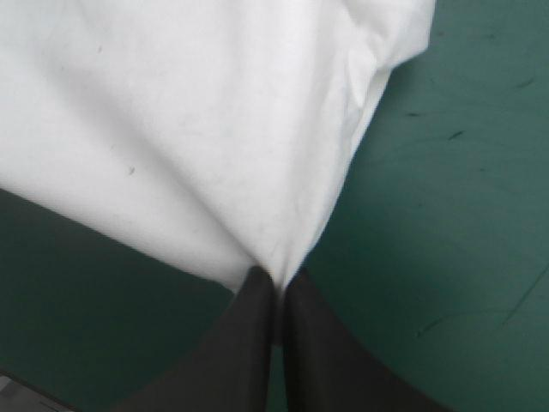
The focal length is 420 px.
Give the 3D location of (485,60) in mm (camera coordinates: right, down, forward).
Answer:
(86, -51, 173)

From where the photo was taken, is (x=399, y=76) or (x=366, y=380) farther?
(x=399, y=76)

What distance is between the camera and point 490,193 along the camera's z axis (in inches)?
6.84

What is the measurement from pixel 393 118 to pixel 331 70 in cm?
3.7

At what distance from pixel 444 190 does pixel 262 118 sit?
8.1 centimetres

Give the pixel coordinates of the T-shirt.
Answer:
(190, 130)

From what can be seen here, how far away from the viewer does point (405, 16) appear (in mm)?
161

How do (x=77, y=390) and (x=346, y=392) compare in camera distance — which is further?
(x=77, y=390)

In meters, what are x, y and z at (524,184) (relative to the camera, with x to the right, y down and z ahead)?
(0.101, -0.001, 0.171)

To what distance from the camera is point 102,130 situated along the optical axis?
0.18 m

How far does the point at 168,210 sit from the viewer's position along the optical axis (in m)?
0.17

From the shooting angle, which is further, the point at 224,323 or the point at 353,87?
the point at 353,87

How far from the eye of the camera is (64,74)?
188 mm

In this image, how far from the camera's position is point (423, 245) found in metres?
0.18

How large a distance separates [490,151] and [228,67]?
0.11 meters

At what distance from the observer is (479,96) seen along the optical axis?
173 millimetres

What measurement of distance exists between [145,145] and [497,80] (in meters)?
0.15

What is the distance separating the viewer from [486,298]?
0.571 ft
